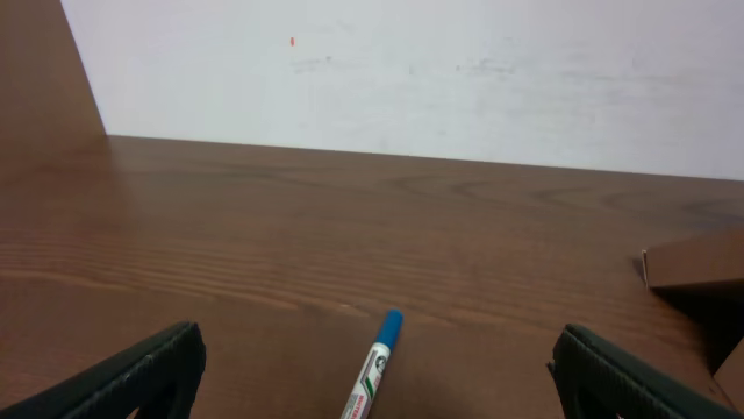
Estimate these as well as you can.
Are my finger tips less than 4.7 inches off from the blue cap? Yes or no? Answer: No
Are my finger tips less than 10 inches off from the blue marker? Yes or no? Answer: Yes
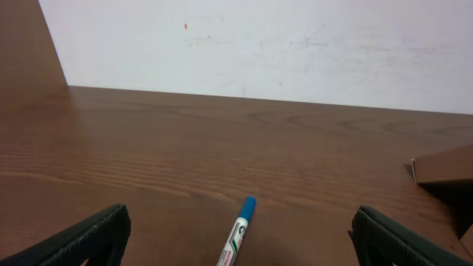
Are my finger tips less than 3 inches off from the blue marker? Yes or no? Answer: No
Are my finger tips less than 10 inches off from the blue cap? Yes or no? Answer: Yes
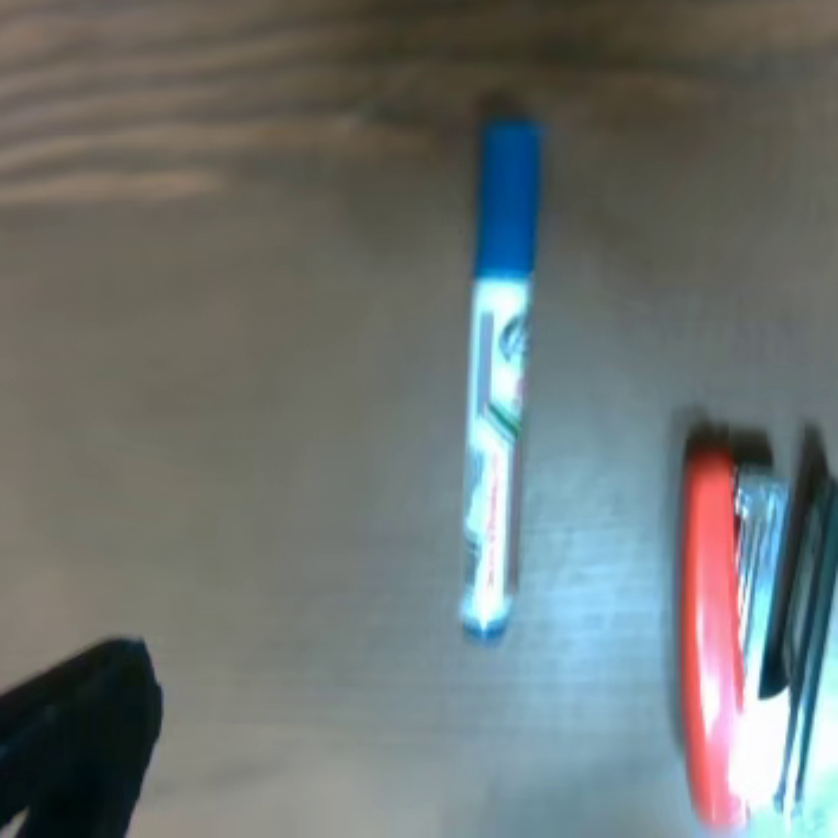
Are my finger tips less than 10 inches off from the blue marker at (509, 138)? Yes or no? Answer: Yes
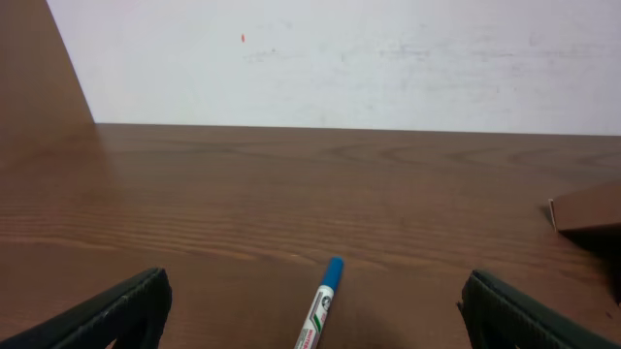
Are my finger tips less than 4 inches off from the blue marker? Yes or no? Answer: No
